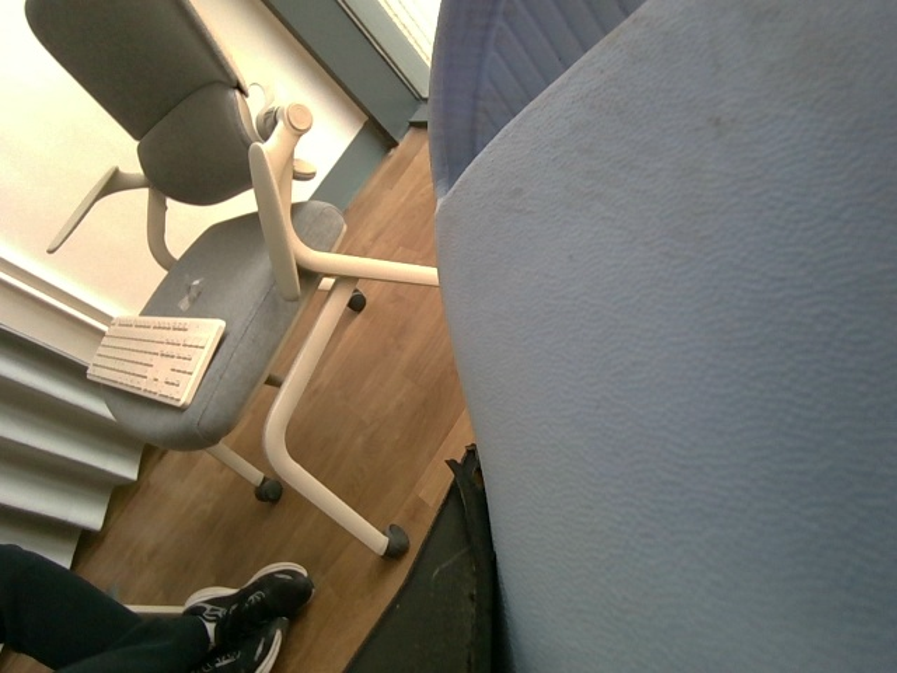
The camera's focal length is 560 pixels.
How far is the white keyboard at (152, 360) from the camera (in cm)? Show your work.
True size ≈ 12.9 cm
Opposite edges: (141, 396), (166, 317)
Size in the image = sqrt((166 - 141)^2 + (396 - 317)^2) = 83 px
Distance from the camera = focal length * true size / size in the image = 560 * 12.9 / 83 = 87.0 cm
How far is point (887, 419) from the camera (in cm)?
7.7
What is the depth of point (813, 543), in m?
0.080
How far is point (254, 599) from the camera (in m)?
0.990
